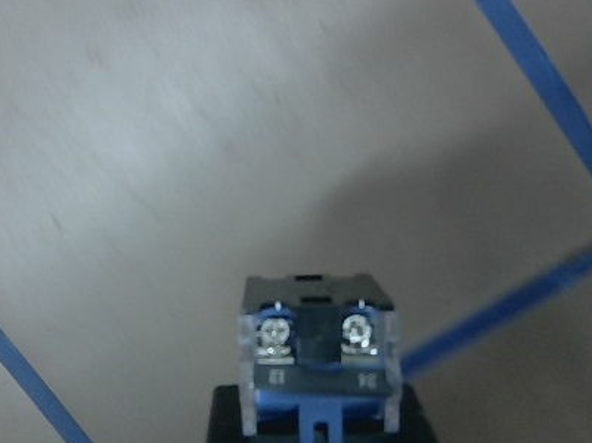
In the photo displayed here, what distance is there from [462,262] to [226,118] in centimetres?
10.7

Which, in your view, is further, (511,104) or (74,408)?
(74,408)

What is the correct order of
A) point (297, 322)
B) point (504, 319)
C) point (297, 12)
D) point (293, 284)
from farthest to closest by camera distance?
1. point (504, 319)
2. point (297, 12)
3. point (293, 284)
4. point (297, 322)

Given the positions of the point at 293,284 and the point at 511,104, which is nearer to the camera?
the point at 293,284

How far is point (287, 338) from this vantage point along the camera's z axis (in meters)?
0.138

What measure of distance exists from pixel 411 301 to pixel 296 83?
0.097m

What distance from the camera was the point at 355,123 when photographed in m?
0.258

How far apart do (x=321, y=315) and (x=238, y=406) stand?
0.028 meters

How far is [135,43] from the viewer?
25.3 cm

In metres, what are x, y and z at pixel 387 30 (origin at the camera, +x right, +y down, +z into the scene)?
(0.033, -0.070, 0.249)

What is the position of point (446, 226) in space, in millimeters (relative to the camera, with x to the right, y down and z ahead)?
(58, 2, 267)

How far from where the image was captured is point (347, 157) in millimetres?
261

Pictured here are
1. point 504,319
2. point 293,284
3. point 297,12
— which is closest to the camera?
point 293,284

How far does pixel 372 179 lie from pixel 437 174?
24 mm

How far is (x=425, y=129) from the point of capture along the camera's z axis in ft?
0.845

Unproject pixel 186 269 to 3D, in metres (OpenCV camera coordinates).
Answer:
(-0.044, 0.019, 0.275)

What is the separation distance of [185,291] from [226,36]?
0.103 m

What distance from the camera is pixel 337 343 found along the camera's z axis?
137 mm

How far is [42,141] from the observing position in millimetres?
263

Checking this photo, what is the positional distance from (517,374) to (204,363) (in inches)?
4.95

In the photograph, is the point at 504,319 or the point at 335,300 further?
the point at 504,319

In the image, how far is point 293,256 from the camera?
0.272 meters

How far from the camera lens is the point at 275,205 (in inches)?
10.51
